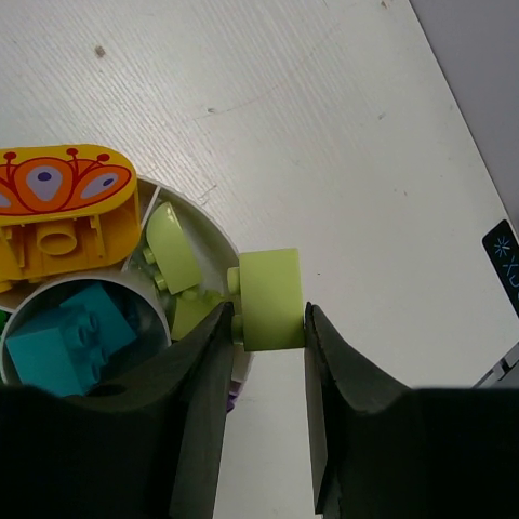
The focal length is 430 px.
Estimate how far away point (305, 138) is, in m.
0.31
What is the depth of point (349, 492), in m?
0.06
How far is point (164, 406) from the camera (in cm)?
6.4
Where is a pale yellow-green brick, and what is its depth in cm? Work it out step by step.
Location: (271, 292)
Opposite edges: (265, 251), (276, 349)
Span in the image = sqrt((276 - 265)**2 + (349 - 251)**2) = 99 px
Real span ~ 3.2 cm
Distance from the camera = focal length * real span / span in the image = 430 * 3.2 / 99 = 13.9 cm
